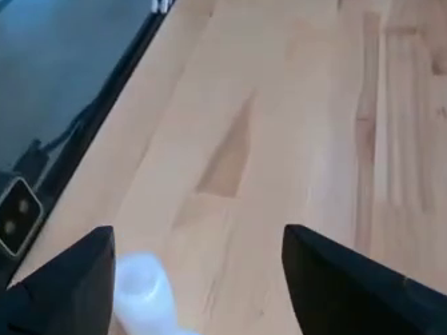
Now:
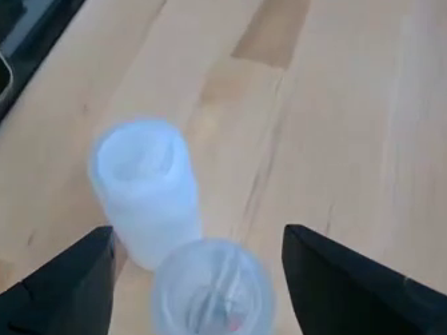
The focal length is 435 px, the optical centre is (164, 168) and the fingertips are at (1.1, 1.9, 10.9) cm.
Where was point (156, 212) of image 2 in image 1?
[147, 313]
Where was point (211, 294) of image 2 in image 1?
out of view
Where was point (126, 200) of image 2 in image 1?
[128, 305]
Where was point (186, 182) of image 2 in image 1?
[165, 290]
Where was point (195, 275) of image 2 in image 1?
out of view
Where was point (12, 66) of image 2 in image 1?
[42, 202]
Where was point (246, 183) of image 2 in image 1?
[206, 287]
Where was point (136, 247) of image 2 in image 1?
out of view
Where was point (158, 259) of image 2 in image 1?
out of view
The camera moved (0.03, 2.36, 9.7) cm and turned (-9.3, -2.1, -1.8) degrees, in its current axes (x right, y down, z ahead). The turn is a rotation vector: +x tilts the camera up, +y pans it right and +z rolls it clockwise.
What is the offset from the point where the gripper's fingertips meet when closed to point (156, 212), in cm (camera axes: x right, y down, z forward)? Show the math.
Same point in image 1: (147, 313)
Lens distortion: small
Without the rotation = (147, 313) rotated by (9.3, 2.1, 1.8) degrees = (160, 238)
Parallax in y = 238 - 212 = 26 px
Pixels from centre = 238 - 168 = 70 px
Depth = (focal length * move down - pixels from centre * move ahead) / parallax = (435 * 2.36 - 70 * 9.7) / 26 = (1026.6 - 679) / 26 = 347.6 / 26 = 13.4 cm
Right of the camera = (x - centre x) * depth / focal length = (156 - 164) * 13.4 / 435 = -0.2 cm
Down from the camera = (y - centre y) * depth / focal length = (212 - 168) * 13.4 / 435 = 1.4 cm
From the fingertips = (right, down, depth) - fingertips = (-0.2, 1.4, 13.4) - (1.1, 1.9, 10.9) = (-1.3, -0.5, 2.5) cm
Is that point where the fingertips would close? no
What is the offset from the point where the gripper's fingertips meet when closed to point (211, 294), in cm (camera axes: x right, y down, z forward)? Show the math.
Same point in image 1: out of view, so can't triangulate
Depth by eye: about 10.9 cm
Right of the camera = (x - centre x) * depth / focal length = (211 - 164) * 10.9 / 435 = 1.2 cm
Down from the camera = (y - centre y) * depth / focal length = (294 - 168) * 10.9 / 435 = 3.2 cm
From the fingertips = (right, down, depth) - fingertips = (1.2, 3.2, 10.9) - (1.1, 1.9, 10.9) = (0.1, 1.3, 0.0) cm
Is that point where the fingertips would close? maybe
